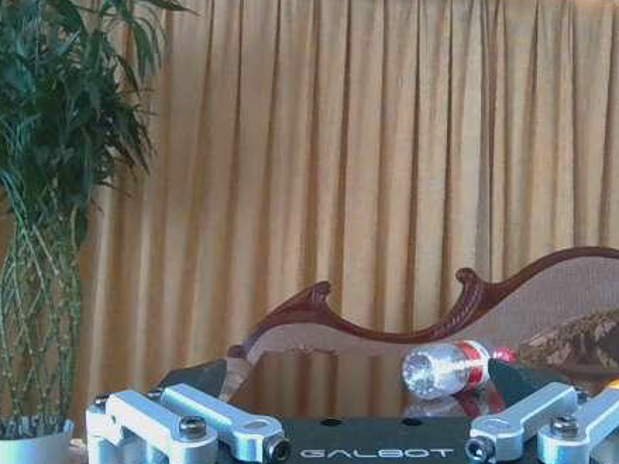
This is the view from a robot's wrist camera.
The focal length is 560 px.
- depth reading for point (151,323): 2.61 meters
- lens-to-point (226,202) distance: 2.67 meters
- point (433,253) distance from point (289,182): 0.76 meters
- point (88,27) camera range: 2.34 meters
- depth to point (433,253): 2.60 meters
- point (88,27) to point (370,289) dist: 1.67 meters
